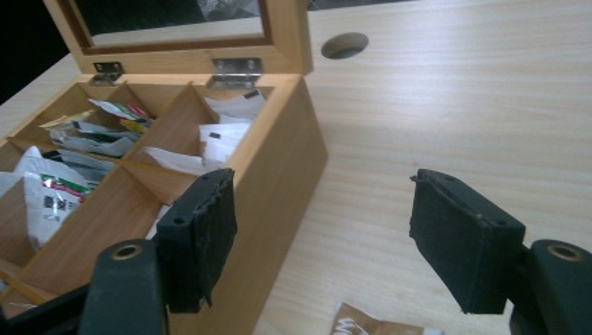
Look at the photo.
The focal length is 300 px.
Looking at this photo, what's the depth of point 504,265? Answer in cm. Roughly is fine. That's 7 cm.
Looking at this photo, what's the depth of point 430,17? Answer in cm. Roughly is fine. Approximately 31 cm.
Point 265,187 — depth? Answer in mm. Point 265,187 sits about 155 mm away.
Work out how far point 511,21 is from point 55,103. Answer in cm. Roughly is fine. My estimate is 40 cm.
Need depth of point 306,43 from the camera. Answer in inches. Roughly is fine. Around 7 in.
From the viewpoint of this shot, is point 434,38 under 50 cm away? Yes
